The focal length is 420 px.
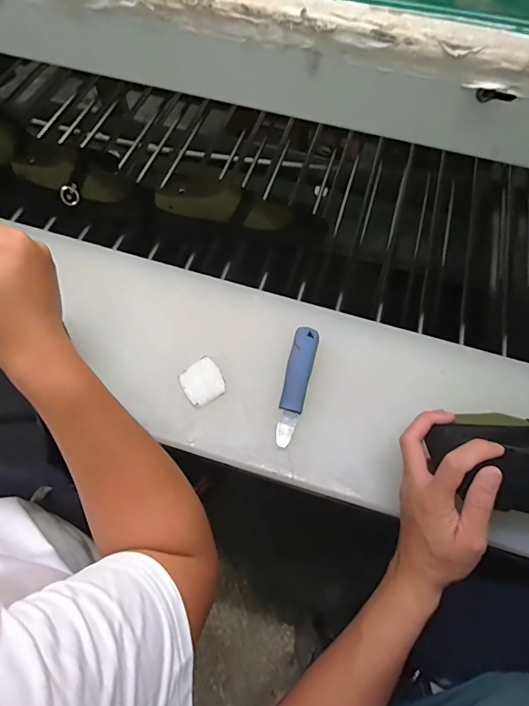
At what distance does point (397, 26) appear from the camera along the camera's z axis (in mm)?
331

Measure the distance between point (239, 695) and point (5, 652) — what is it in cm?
103.4

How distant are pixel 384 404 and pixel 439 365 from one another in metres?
0.10

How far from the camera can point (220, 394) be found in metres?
0.52

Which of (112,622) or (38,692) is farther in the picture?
(112,622)

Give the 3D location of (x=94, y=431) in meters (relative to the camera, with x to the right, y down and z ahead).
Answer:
(-0.132, 0.061, 0.323)

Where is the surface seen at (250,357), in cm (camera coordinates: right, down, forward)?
(-1.9, 0.6, 54.4)

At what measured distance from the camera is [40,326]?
30.1 cm

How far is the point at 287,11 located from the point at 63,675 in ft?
1.52

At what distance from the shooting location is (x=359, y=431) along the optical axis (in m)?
0.50

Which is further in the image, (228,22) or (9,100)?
(9,100)

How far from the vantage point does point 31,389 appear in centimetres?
30.3

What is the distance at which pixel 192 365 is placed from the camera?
1.739 ft

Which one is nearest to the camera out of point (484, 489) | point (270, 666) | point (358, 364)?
point (484, 489)

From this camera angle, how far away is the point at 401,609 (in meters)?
0.40

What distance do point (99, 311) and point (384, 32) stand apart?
17.50 inches

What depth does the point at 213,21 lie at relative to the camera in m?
0.35

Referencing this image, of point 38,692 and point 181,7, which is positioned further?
point 181,7

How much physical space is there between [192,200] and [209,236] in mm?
140

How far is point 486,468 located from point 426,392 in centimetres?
16.9

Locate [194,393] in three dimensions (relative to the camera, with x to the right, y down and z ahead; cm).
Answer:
(-8.6, 5.0, 51.3)

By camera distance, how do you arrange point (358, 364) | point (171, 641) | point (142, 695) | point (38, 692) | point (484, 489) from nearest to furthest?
point (38, 692)
point (142, 695)
point (171, 641)
point (484, 489)
point (358, 364)

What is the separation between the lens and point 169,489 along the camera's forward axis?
352mm
